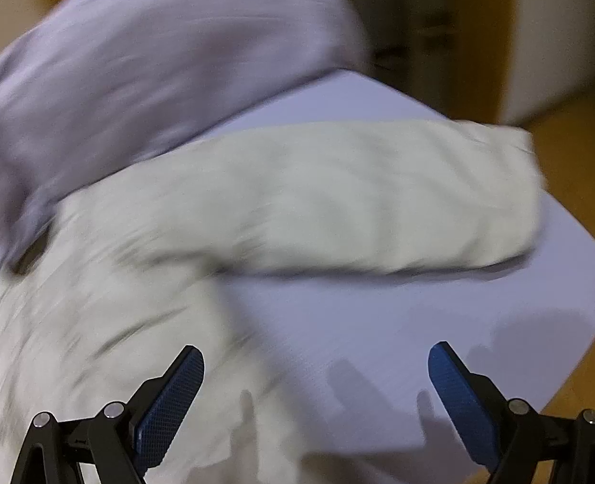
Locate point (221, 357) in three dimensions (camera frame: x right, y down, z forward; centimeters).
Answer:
(-4.7, 6.9, 16.4)

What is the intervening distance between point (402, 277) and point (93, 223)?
0.330 m

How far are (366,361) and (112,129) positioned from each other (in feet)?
1.251

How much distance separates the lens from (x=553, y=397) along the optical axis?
0.115 meters

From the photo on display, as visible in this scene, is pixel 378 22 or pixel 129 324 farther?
pixel 378 22

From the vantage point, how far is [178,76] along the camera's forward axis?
1.003 feet

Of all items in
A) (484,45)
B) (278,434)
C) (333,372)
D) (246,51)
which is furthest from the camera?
(484,45)

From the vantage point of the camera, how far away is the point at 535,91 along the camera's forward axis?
4.054 ft

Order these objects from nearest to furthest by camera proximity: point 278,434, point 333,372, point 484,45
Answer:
point 278,434 → point 333,372 → point 484,45

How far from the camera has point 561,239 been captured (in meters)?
0.172

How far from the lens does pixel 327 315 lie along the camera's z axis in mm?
190

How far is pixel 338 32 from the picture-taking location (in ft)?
1.232

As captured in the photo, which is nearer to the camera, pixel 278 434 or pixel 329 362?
pixel 278 434

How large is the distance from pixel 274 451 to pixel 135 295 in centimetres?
14.5

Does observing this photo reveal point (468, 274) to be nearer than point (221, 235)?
Yes

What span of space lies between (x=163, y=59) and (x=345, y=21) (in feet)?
0.958

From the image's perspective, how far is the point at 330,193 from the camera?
0.797 ft

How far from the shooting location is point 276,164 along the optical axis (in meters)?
0.281

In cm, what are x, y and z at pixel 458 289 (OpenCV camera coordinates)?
(10.8, 3.0, 17.6)

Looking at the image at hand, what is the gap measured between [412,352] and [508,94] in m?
1.666

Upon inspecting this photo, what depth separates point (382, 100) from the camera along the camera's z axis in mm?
321

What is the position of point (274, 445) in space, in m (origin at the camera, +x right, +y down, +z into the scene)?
(-0.013, 0.105, 0.126)

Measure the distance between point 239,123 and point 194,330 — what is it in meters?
0.284
